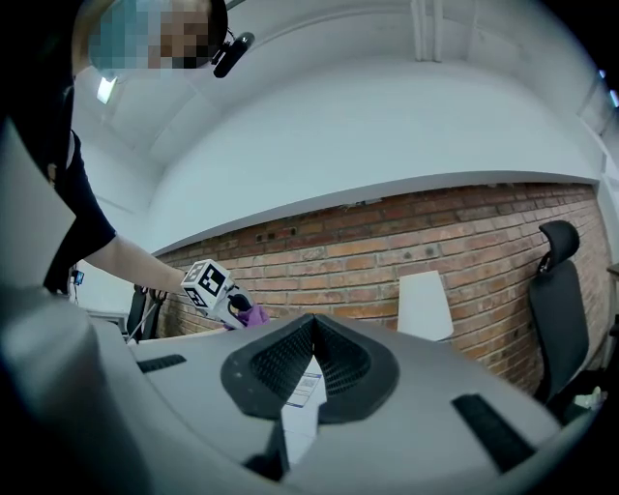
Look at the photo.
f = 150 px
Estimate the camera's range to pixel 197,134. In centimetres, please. Approximately 140.9cm.
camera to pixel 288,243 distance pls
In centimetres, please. Approximately 65.7cm.
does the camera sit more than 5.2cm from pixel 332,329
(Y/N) Y.
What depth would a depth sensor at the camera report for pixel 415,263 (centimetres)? Approximately 46.0cm.
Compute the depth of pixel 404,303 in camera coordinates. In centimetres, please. Approximately 34.4cm.
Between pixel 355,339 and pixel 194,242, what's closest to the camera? Pixel 355,339.
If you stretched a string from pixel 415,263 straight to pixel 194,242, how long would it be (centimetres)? Approximately 126.5cm.
